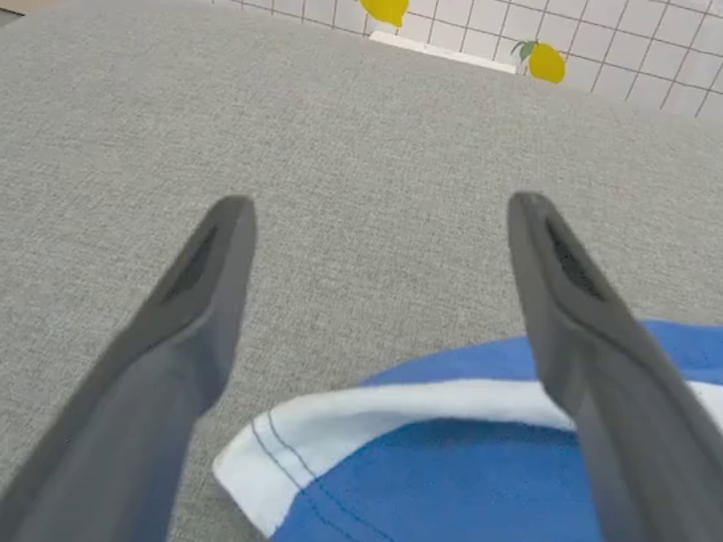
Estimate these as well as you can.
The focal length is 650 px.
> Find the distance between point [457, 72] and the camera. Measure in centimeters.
About 41cm.
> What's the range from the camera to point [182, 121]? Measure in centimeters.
About 32cm.
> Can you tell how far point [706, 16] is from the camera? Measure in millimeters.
About 791mm.
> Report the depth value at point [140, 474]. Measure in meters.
About 0.07m.
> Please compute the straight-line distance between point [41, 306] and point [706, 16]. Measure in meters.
About 0.86m.
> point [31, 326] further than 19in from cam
No.
